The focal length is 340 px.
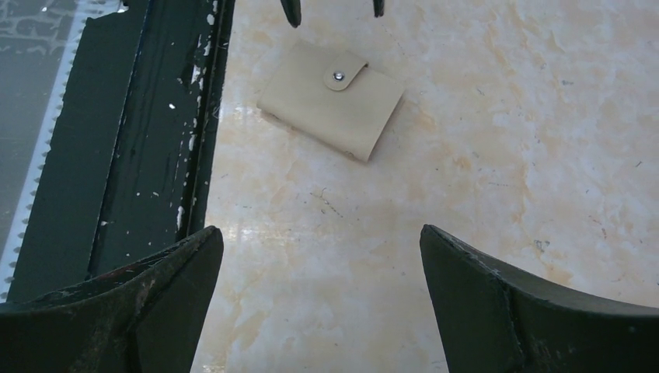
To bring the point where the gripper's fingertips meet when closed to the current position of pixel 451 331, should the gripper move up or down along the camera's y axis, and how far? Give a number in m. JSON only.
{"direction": "down", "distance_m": 0.028}

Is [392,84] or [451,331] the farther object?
[392,84]

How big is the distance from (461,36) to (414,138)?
0.12 metres

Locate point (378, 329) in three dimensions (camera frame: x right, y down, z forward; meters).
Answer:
(0.036, 0.102, 0.244)

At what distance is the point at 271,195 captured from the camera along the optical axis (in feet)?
0.89

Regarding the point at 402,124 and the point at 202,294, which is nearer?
the point at 202,294

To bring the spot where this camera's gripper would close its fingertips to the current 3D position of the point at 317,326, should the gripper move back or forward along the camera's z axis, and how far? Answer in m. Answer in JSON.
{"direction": "forward", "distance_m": 0.095}

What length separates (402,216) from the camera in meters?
0.27

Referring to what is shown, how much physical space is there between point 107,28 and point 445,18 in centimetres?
31.4

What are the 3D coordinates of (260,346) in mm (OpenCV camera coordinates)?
(-50, 113, 240)

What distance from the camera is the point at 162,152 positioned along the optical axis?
0.906ft

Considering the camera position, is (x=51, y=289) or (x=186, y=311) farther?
(x=51, y=289)

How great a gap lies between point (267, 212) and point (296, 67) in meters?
0.13

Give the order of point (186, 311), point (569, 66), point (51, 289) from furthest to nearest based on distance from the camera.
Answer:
point (569, 66), point (51, 289), point (186, 311)

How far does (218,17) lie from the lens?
1.033 feet

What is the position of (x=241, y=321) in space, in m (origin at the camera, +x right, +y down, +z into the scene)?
(-0.065, 0.097, 0.244)

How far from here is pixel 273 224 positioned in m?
0.26

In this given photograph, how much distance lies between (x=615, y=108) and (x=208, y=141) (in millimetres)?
358

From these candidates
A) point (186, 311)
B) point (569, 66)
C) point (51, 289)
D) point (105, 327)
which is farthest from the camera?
point (569, 66)

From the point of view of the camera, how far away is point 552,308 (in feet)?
0.21

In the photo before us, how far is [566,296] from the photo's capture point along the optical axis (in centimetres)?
7.7

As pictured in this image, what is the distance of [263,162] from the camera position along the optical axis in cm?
27.8

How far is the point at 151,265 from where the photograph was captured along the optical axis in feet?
0.32

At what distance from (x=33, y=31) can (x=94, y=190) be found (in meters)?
0.17

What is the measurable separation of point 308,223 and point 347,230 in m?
0.03

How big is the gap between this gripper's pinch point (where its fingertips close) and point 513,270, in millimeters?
77

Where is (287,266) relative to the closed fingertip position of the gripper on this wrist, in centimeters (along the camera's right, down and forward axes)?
(-2.8, 3.9, 10.6)
